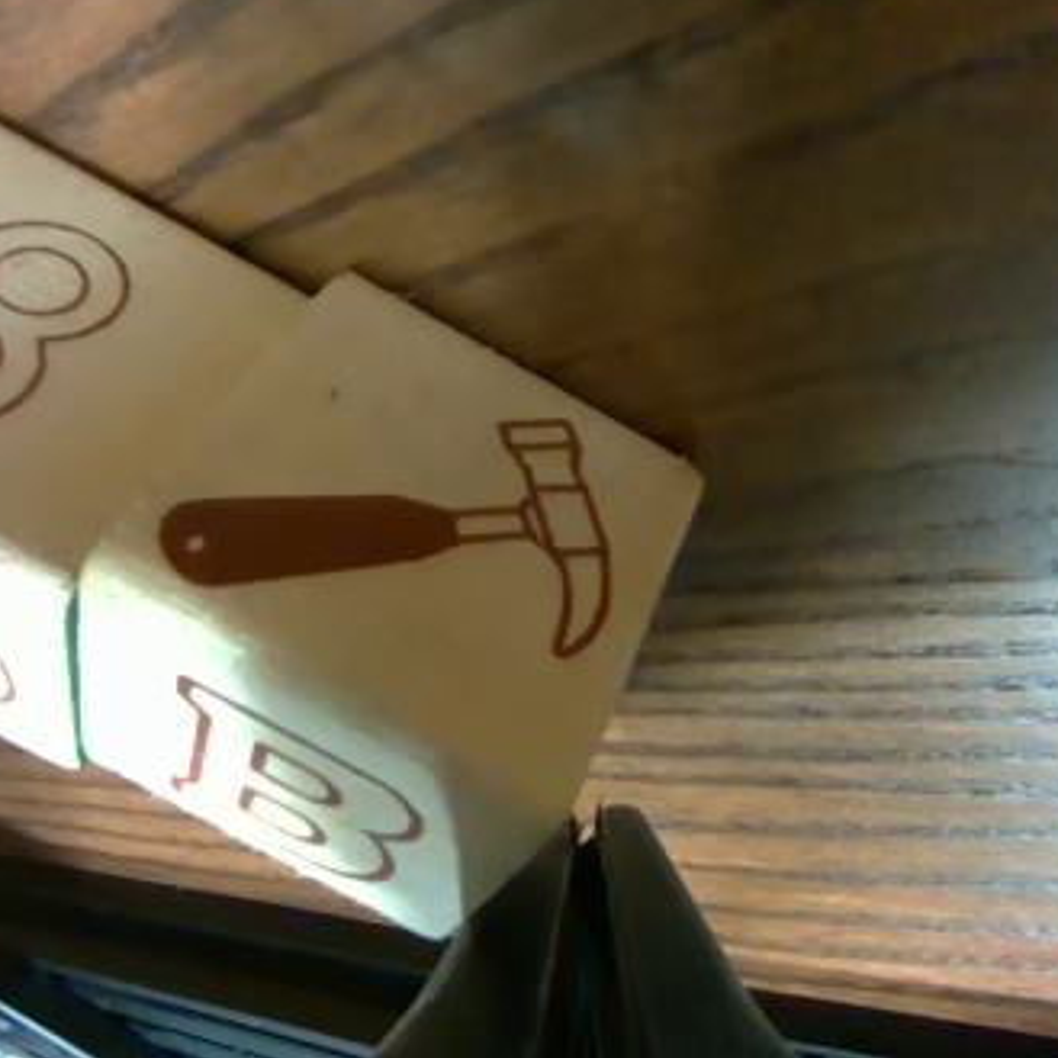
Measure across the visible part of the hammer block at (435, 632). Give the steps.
Real size ~ 3.2 cm
Opposite edges: (153, 480), (603, 722)
Apparent size = sqrt((603 - 153)**2 + (722 - 480)**2) = 511 px
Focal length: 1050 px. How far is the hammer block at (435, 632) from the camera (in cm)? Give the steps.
Distance = focal length * real size / apparent size = 1050 * 3.2 / 511 = 6.6 cm
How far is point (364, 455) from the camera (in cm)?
6.9
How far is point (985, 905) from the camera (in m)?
0.107
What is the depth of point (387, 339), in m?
0.074
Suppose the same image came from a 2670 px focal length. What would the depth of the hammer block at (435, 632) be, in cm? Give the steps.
Distance = focal length * real size / apparent size = 2670 * 3.2 / 511 = 16.7 cm
